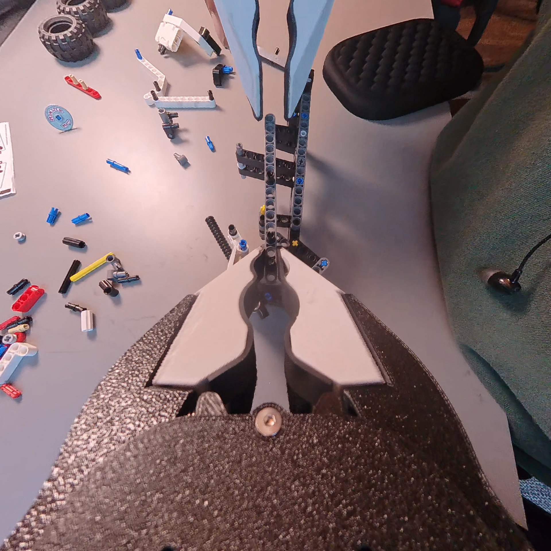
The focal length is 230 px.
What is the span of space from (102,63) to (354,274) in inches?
16.15

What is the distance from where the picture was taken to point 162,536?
0.04 m

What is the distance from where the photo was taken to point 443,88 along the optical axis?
0.867 ft

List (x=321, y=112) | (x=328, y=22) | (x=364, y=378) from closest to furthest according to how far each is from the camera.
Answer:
(x=364, y=378) → (x=321, y=112) → (x=328, y=22)

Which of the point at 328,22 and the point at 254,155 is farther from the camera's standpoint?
the point at 328,22

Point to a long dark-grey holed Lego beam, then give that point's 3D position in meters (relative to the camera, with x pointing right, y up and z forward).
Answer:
(274, 189), at (-0.001, 0.056, 0.149)

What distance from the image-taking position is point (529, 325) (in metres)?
0.14

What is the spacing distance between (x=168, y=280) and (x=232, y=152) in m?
0.15

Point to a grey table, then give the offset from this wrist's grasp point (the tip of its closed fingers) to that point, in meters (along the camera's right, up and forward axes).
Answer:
(155, 184), offset (-0.124, 0.079, 0.086)

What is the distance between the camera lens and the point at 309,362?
2.74 inches

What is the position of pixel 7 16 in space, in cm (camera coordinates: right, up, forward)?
(-38.0, 36.8, 32.8)

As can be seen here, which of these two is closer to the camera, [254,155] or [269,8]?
[254,155]

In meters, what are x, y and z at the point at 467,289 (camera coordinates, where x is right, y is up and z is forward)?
(0.145, -0.011, 0.174)

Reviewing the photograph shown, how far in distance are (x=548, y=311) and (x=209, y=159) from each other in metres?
0.29

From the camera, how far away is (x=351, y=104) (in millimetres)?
266

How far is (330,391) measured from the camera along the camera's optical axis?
6.5cm

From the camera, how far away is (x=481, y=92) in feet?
0.68

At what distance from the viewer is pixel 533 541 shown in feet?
0.47

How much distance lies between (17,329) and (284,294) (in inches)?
8.92
